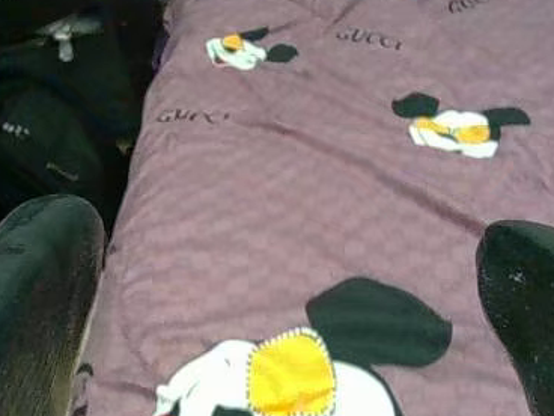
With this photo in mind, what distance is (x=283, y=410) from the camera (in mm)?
424

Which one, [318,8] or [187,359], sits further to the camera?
[318,8]

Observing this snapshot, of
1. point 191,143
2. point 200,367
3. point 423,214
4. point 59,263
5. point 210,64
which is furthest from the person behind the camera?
point 210,64

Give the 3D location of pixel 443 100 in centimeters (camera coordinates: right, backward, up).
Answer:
(18.7, -70.4, 12.3)

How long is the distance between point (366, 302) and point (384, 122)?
0.864 feet

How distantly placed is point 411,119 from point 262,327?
0.318 metres

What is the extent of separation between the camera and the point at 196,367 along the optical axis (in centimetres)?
46.4

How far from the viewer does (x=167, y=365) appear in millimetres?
470

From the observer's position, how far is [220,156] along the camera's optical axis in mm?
683

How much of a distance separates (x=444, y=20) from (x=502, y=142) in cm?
30.2

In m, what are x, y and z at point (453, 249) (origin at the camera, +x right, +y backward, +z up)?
(0.146, -0.521, -0.034)

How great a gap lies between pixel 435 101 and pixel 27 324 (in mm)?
681

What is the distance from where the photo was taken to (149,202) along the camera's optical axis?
0.640 m

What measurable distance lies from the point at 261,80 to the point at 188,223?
28.4cm

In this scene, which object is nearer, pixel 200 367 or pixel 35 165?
pixel 200 367

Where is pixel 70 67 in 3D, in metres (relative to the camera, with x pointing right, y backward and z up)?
(-0.389, -1.127, 0.263)

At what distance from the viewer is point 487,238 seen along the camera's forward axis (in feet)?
0.340

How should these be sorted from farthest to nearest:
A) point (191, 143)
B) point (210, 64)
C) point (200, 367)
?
1. point (210, 64)
2. point (191, 143)
3. point (200, 367)

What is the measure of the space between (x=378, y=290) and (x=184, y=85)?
1.490ft

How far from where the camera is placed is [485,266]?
103 mm

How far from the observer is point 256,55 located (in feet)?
2.817

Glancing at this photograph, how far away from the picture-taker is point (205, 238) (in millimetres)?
578

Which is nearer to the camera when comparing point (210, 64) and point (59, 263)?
point (59, 263)
